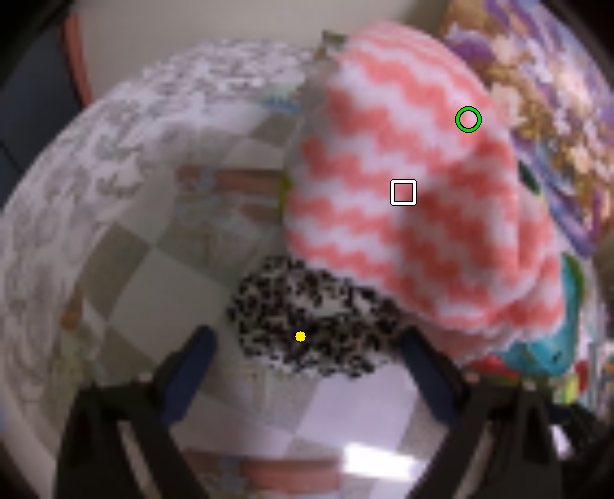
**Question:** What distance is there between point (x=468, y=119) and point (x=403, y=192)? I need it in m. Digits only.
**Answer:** 0.038

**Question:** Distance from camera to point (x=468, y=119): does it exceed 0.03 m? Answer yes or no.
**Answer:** yes

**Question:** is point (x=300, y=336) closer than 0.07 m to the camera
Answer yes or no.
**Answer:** no

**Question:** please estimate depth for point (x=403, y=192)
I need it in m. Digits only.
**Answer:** 0.077

